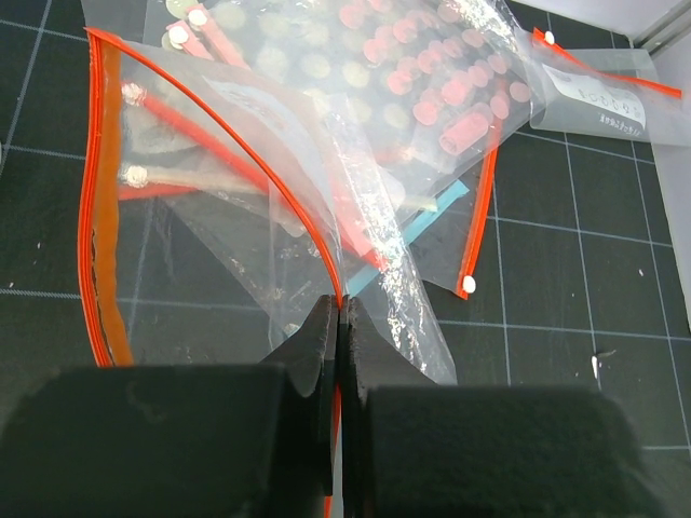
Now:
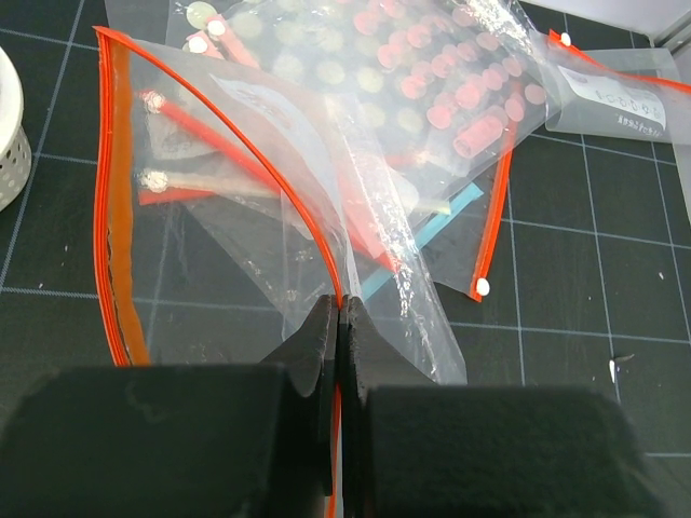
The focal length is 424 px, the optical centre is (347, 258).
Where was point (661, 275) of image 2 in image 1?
[641, 272]
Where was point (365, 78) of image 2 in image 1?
[351, 72]
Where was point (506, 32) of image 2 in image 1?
[492, 29]
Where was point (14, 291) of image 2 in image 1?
out of view
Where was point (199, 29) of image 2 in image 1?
[179, 18]
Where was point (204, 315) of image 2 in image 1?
[186, 315]
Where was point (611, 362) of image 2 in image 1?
[594, 357]
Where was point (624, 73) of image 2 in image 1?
[605, 73]
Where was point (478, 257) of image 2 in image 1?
[464, 254]
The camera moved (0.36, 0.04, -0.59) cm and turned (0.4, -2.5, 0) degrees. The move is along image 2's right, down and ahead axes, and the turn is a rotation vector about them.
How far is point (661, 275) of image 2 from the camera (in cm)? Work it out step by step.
Same point in image 1: (641, 272)
Lens distortion: small
With the camera's turn undone = (641, 272) rotated by (-0.4, 2.5, 0) degrees = (669, 275)
Disparity in x = 669 - 661 = 8 px, too small to triangulate
Depth ≈ 45.4 cm
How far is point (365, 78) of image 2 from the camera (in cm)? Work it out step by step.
Same point in image 1: (351, 72)
Lens distortion: small
With the camera's turn undone = (351, 72) rotated by (-0.4, 2.5, 0) degrees = (369, 75)
Disparity in x = 369 - 365 = 4 px, too small to triangulate
Depth ≈ 41.5 cm
